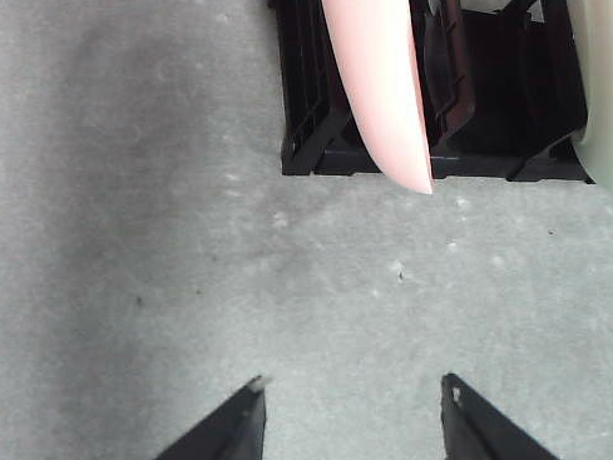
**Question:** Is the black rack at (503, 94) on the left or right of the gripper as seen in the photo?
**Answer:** right

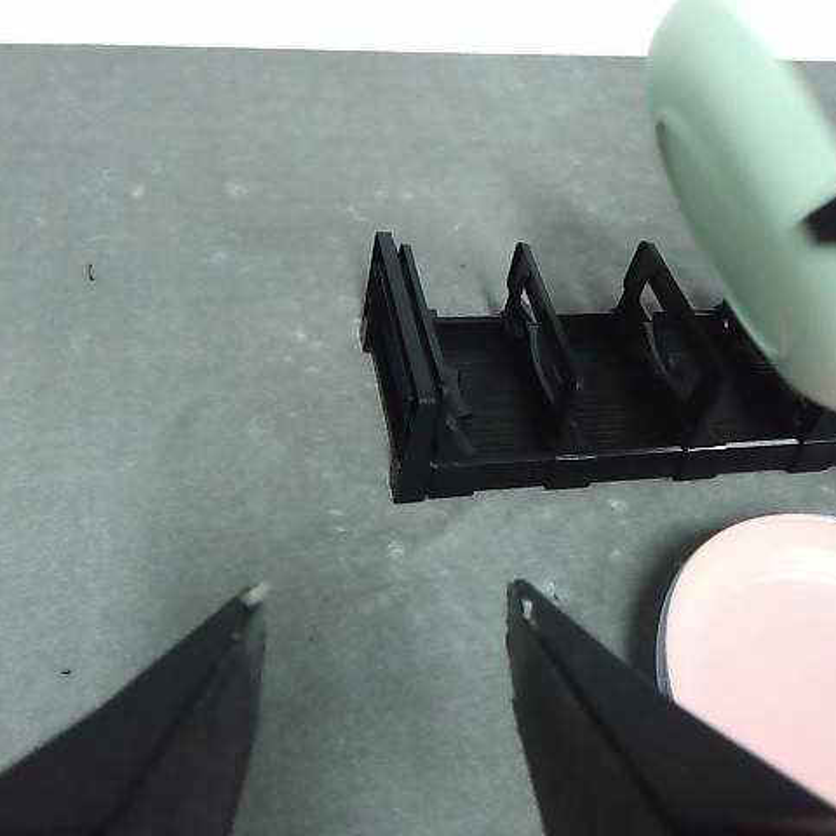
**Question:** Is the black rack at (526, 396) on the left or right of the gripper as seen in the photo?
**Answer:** right

